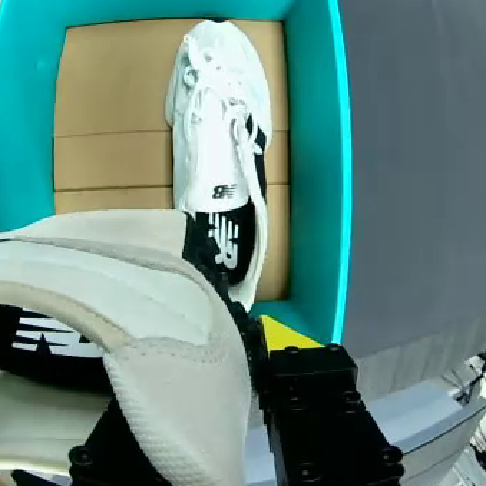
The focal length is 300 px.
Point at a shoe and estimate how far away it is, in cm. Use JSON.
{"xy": [218, 102], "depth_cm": 24.0}
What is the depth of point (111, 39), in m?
0.307
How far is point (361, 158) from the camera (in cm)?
37.1
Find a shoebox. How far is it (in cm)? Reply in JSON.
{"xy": [91, 26], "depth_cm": 30.0}
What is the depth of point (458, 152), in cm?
39.7
